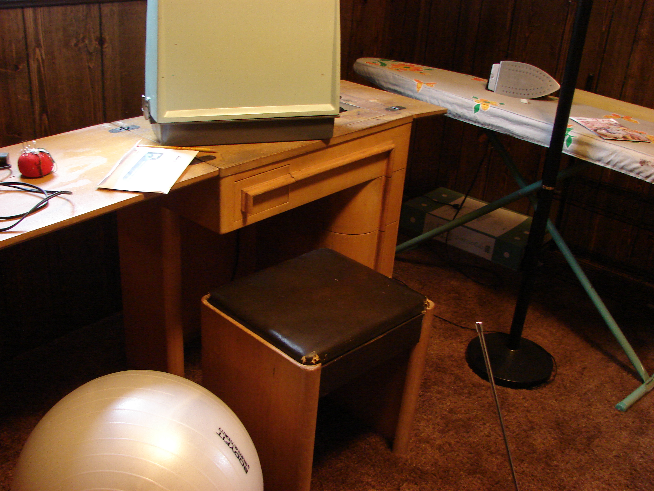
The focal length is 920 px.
1.7 meters: is the ironing board metal leg at [482, 211] farther than that from the camera?
Options: No | Yes
Yes
Determine whether the cabinet drawer at [307, 178] is positioned at a distance of less than 3 meters from the camera.
Options: Yes | No
Yes
How far apart, point to point, are the pencil at [182, 148] and the cardboard box at [473, 234]?
Options: 0.76 meters | 1.30 meters
1.30 meters
